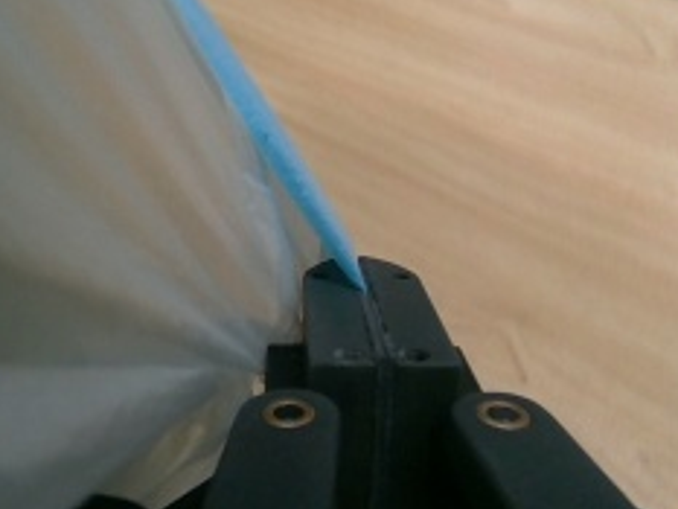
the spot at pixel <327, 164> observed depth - 0.262 m
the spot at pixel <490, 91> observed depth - 0.280 m
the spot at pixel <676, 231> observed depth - 0.232 m
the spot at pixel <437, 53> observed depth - 0.297 m
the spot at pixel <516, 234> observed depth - 0.235 m
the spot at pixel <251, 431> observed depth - 0.068 m
